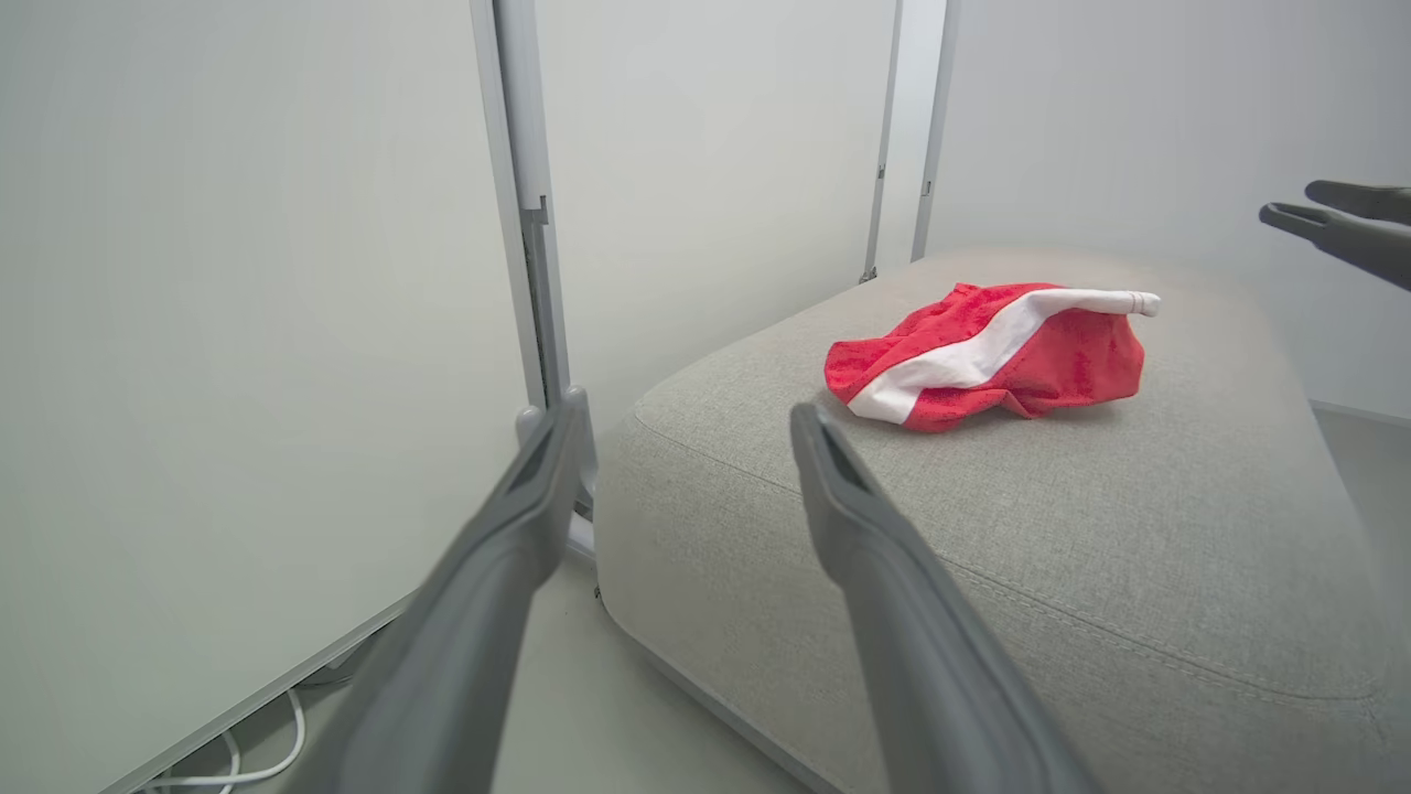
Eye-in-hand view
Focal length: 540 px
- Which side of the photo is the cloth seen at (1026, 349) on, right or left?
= right
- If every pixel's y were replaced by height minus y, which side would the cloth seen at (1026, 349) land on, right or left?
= right
